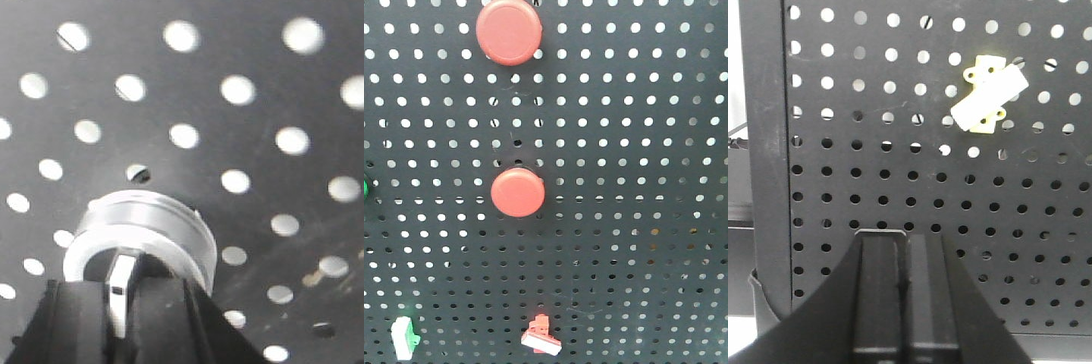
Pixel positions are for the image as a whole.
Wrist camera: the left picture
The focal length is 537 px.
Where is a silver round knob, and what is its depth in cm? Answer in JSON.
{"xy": [150, 230], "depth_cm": 12.2}
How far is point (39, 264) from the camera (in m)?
0.16
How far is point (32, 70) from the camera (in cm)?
12.7
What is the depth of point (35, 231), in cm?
15.4
